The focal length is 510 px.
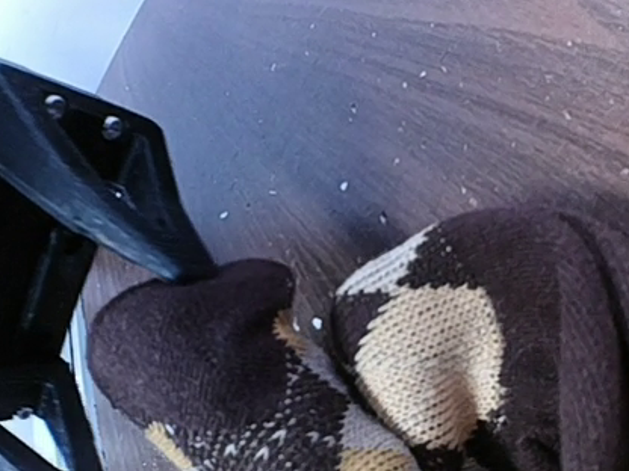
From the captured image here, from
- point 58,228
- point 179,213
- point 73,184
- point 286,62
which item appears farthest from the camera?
point 286,62

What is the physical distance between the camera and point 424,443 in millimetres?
80

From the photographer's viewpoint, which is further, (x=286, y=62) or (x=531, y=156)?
(x=286, y=62)

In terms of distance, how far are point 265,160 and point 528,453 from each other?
14.7 cm

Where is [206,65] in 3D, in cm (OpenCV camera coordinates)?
(-6.3, -9.9, 28.5)

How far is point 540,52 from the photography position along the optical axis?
0.11m

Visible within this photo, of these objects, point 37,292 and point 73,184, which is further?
point 37,292

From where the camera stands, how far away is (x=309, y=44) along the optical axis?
19.8 cm

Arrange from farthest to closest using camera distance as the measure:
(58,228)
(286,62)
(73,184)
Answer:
(286,62)
(58,228)
(73,184)

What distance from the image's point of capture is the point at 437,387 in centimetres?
8.4

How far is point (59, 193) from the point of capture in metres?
0.10

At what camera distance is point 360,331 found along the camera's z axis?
94 millimetres

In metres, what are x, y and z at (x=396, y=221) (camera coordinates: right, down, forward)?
(0.021, -0.004, 0.133)

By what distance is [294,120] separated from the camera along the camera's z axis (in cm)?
18.9

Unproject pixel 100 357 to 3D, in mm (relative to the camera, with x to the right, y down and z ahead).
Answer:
(-46, 25, 101)

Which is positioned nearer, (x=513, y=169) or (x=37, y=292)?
(x=513, y=169)

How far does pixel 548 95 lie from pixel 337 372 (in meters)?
0.08

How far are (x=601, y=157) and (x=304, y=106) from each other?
0.381ft

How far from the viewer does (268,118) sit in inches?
8.05

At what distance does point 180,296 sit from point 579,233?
0.253 ft

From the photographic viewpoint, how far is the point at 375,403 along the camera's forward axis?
8.7 cm

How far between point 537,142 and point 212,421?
89 millimetres
